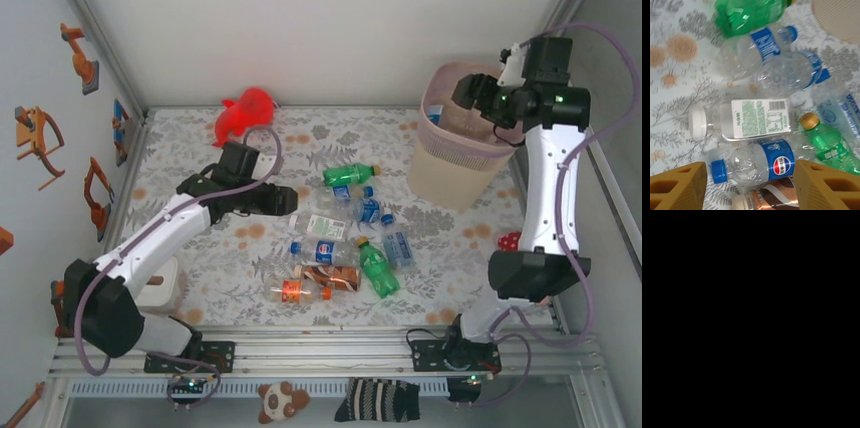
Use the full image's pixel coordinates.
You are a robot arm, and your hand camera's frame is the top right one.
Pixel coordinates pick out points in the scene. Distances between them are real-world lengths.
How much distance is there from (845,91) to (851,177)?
11.55 inches

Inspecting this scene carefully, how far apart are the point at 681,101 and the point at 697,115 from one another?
0.05m

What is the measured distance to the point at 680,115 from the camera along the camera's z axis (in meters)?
0.24

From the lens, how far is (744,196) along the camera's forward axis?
9.68 inches

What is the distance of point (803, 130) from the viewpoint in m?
0.31

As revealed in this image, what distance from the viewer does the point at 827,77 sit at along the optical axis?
0.33m

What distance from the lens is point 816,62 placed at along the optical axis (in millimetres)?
276

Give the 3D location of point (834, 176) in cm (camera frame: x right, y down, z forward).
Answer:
(3.3, 3.0, 7.3)

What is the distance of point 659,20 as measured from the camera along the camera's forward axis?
23.9 centimetres

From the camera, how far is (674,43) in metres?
0.24

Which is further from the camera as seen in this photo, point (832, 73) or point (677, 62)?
point (832, 73)

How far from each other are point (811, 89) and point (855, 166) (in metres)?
0.16

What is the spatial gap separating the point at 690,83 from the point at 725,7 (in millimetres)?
119

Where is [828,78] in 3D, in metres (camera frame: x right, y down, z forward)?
(0.140, -0.051, 0.334)

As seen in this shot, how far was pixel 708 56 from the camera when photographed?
0.874 feet

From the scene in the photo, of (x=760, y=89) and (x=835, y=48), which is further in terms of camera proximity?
(x=835, y=48)

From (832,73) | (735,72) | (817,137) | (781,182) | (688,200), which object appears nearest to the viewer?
(688,200)
